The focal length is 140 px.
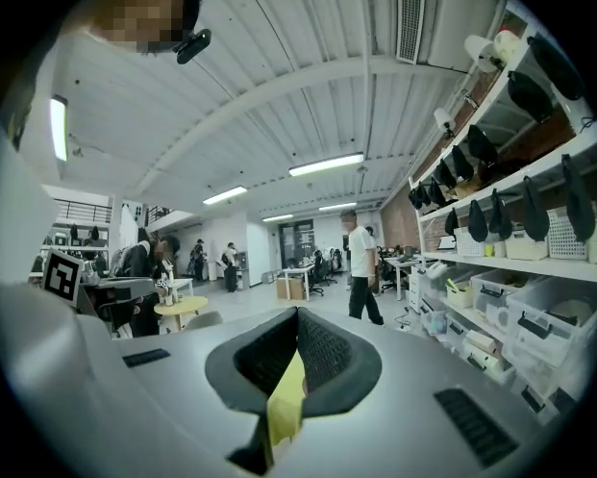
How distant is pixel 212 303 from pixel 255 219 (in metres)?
3.299

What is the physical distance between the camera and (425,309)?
1169 millimetres

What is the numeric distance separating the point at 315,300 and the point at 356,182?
10.478 ft

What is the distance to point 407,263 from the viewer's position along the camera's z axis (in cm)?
237.8

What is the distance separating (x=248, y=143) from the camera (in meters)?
1.950

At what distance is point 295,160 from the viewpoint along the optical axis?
2.514m

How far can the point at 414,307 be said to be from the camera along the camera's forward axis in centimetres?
183.8

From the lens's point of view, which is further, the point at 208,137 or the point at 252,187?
the point at 252,187

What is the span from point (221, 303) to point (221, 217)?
321.6cm

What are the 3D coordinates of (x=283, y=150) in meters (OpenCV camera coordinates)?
(-0.262, -1.493, 2.217)

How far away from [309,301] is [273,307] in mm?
812

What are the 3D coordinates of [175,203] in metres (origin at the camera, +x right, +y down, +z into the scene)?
(-3.683, -1.056, 3.523)

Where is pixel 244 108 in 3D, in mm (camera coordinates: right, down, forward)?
(-562, -1354, 1146)

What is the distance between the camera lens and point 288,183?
3425mm

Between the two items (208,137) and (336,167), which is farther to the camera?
(336,167)

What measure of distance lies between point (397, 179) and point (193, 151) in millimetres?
4676

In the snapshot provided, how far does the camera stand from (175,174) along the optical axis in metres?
2.255

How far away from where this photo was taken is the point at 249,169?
2654 millimetres

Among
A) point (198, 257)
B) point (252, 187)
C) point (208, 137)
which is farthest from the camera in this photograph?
point (198, 257)

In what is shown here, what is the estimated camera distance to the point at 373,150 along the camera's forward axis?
225.1cm

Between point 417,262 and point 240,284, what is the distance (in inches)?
186.54

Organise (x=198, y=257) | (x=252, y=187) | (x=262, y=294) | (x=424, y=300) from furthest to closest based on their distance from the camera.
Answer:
1. (x=198, y=257)
2. (x=262, y=294)
3. (x=252, y=187)
4. (x=424, y=300)
